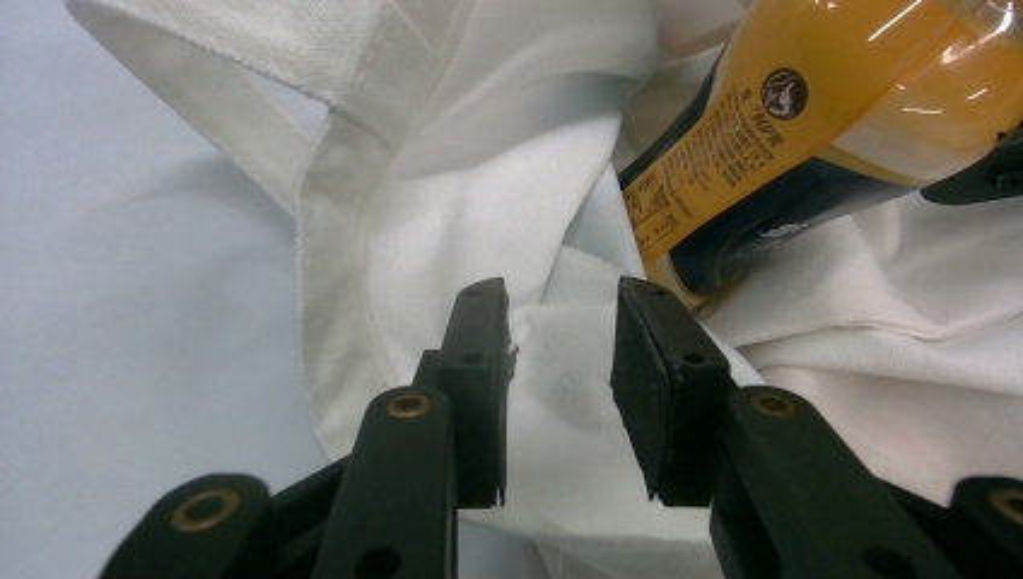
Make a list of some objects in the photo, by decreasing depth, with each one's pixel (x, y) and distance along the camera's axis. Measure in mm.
white cloth bag: [418, 153]; 151 mm
orange bottle: [814, 112]; 105 mm

